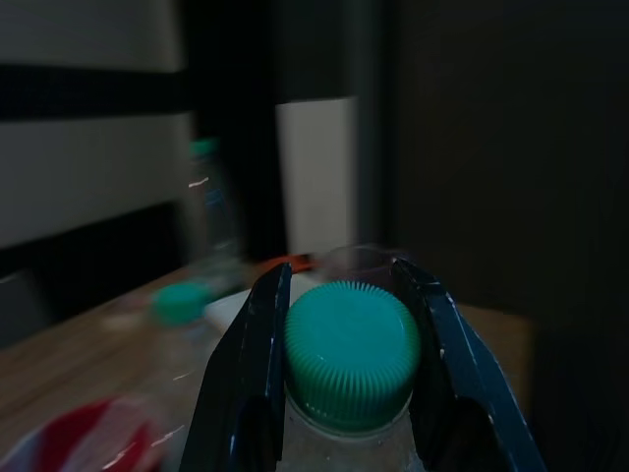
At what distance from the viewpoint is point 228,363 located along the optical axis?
6.9 centimetres

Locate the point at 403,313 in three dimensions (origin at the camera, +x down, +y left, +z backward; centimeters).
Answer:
(1.6, -1.7, -8.1)

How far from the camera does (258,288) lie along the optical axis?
3.54 inches

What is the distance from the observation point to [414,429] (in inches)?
3.12

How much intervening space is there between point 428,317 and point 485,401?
0.061 ft

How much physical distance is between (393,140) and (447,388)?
819 mm

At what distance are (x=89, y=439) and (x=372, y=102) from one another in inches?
28.48

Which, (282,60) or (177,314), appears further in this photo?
(282,60)

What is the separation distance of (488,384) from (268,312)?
42 millimetres

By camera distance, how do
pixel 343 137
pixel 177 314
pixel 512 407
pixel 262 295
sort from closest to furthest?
pixel 512 407
pixel 262 295
pixel 177 314
pixel 343 137

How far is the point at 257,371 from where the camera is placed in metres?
0.067

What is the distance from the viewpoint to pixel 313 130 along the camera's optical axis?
79.3cm

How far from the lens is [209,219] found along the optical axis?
1.671 ft

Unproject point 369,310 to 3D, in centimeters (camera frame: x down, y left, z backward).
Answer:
(1.5, -1.0, -8.1)

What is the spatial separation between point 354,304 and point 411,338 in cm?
1.3

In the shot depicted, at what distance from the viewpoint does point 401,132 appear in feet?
2.718

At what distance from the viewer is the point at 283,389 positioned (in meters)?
0.073

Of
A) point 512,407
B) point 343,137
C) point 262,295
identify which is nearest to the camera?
point 512,407

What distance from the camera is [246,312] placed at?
0.265ft

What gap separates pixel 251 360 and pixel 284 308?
19 millimetres

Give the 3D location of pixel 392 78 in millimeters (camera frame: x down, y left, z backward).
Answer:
(-323, -151, -816)

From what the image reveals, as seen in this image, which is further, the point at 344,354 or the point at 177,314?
the point at 177,314
